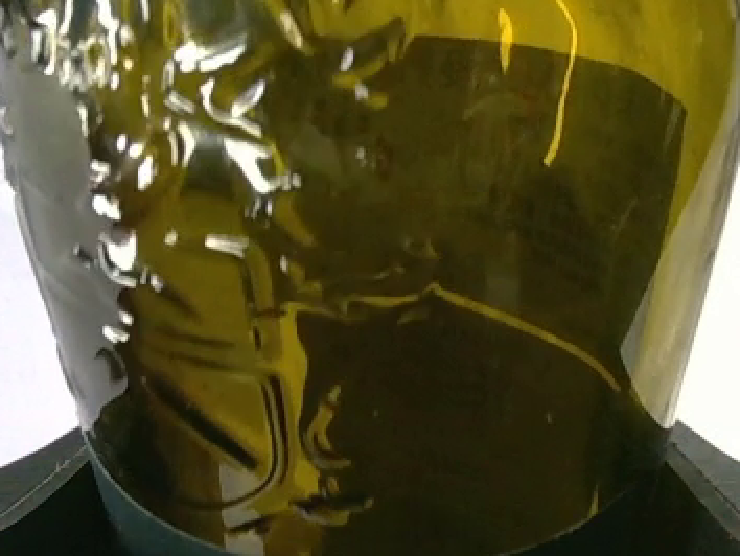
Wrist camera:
What's the depth to the wine bottle at pixel x=381, y=210? Roughly is fine. Tell me briefly.
The wine bottle at pixel x=381, y=210 sits about 7 centimetres away.

the camera and point x=567, y=289 more than 20 centimetres apart?
No.

How far is it from the wine bottle at pixel x=381, y=210 over to point x=613, y=210? Roughly is fine. Tell me briefly.
About 2 centimetres, straight-line.

Give me the range from the camera to point x=421, y=44. Roughly is fine. Tell me briefly.
Around 6 centimetres.

How far back from the lens is point x=381, y=212? Roughly is fine. Tell me briefly.
I'd say 7 centimetres.

Judging from the image, how far is point x=588, y=335 from point x=174, y=207? Roughly is fine. Tell me briefly.
My estimate is 4 centimetres.

Tell me how far it is between point x=381, y=212 and point x=621, y=488. Roughly is fine. Tell me briefly.
My estimate is 4 centimetres.

